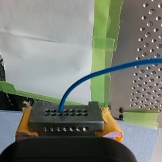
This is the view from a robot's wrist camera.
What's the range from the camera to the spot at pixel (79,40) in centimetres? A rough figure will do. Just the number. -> 39
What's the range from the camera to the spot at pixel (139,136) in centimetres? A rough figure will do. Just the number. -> 56
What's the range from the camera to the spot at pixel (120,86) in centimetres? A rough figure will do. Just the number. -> 45
